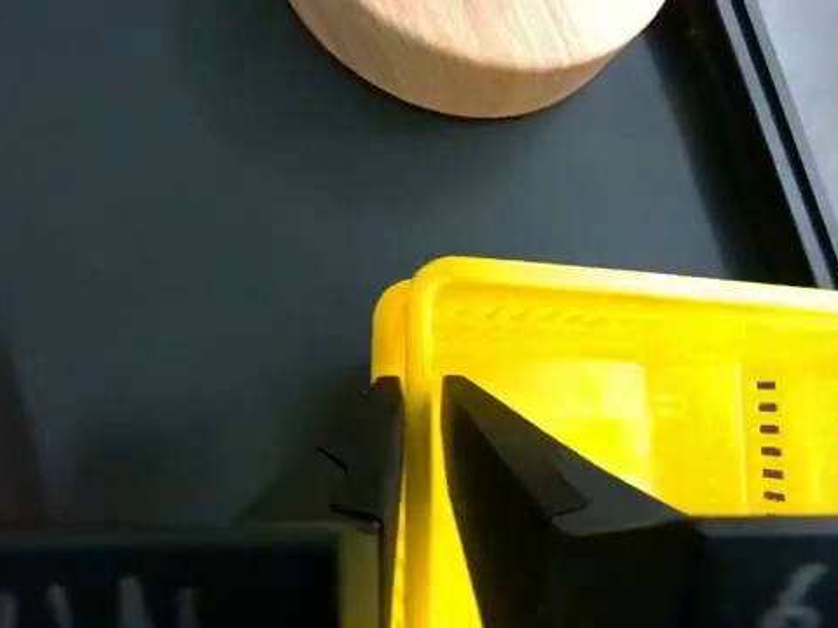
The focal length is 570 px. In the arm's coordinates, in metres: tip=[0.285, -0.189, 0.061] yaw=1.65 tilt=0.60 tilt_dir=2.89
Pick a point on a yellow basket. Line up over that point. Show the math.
Yellow basket: pixel (664, 419)
Spot straight below the gripper: (376, 416)
Error right in the image ≈ 0.080 m
Error up in the image ≈ 0.000 m
Image right, in the arm's axes = (cos(yaw), sin(yaw)) = (cos(1.65), sin(1.65)) = (-0.079, 0.997)
Image up, in the arm's axes = (-sin(yaw), cos(yaw)) = (-0.997, -0.079)
Move = error right · image right + error up · image up = 0.080 · (-0.079, 0.997) + 0.000 · (-0.997, -0.079) = (-0.006, 0.080) m
Target = tip + move = (0.285, -0.189) + (-0.006, 0.080) = (0.279, -0.109) m
Length of the move = √((-0.006)² + 0.080²) = 0.080 m
Lined up already (within 0.02 m)? 0.080 ≥ 0.02, so no
